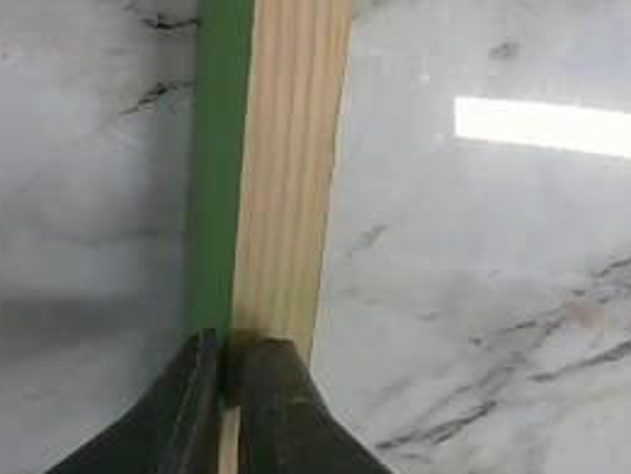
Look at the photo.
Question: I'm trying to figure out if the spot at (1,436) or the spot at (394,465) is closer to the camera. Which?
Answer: spot at (1,436)

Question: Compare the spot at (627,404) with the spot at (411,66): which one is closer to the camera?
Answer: spot at (411,66)

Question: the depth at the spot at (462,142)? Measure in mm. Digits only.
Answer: 179

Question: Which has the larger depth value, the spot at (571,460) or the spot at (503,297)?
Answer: spot at (571,460)

